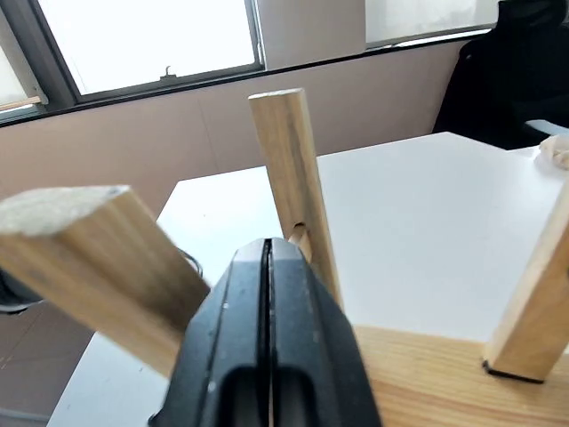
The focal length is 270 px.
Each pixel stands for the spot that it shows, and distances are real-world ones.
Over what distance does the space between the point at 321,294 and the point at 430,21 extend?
169.5 centimetres

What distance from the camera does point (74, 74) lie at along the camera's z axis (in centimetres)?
125.3

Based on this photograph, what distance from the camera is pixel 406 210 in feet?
1.508

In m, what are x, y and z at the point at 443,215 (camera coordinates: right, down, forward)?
(0.264, -0.022, 0.429)

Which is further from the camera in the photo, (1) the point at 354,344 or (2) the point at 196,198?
(2) the point at 196,198

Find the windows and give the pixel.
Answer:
(152, 41)

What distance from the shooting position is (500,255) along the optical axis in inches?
13.21

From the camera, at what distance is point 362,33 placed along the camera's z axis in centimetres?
116.3

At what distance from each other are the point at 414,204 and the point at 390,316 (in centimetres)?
25.6

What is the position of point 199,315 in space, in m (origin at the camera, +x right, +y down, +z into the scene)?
(-0.019, 0.021, 0.065)

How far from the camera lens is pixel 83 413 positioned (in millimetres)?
255

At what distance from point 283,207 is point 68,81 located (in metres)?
1.636

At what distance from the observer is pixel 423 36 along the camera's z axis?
126.1 centimetres

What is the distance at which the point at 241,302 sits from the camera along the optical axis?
0.066 meters

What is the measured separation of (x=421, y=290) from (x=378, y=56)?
4.112 ft

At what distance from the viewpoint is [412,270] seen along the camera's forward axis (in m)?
0.339

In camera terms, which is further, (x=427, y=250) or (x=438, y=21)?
(x=438, y=21)

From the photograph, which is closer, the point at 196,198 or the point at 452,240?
the point at 452,240
